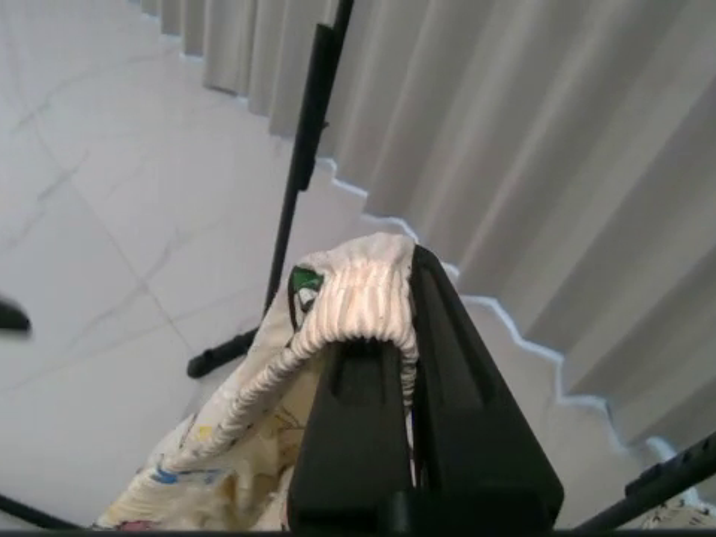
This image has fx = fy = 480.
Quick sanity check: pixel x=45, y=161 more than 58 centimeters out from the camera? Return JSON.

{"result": true}

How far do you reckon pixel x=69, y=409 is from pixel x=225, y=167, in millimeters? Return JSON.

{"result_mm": 930}

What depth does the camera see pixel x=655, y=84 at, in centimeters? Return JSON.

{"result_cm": 97.0}

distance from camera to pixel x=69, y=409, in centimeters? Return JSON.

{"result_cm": 92.8}

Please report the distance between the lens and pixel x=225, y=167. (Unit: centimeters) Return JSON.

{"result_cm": 161.4}

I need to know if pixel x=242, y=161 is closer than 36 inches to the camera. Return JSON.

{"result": false}

